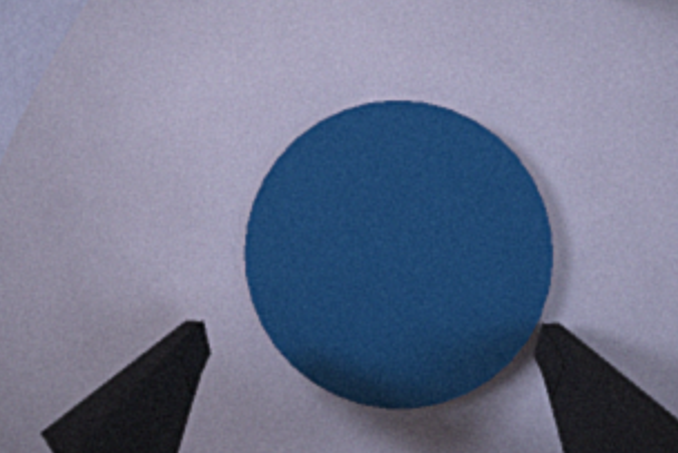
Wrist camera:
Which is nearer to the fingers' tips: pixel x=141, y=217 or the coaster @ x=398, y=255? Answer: the coaster @ x=398, y=255
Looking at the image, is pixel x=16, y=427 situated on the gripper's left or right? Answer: left
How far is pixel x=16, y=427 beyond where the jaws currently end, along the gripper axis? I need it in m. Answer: roughly 0.008 m
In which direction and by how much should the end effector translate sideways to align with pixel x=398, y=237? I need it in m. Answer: 0.007 m to the right
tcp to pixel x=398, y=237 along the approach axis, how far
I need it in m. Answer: roughly 0.018 m
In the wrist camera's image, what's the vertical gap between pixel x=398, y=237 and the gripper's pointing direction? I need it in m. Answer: 0.026 m up
